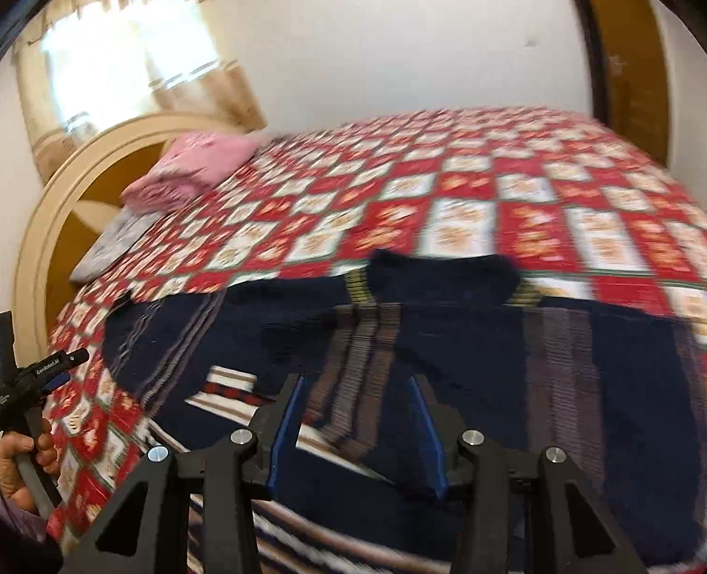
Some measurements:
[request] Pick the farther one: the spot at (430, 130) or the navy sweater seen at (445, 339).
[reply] the spot at (430, 130)
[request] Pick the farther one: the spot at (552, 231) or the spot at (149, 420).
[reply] the spot at (552, 231)
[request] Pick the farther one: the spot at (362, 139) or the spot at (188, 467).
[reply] the spot at (362, 139)
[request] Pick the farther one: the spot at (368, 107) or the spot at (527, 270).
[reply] the spot at (368, 107)
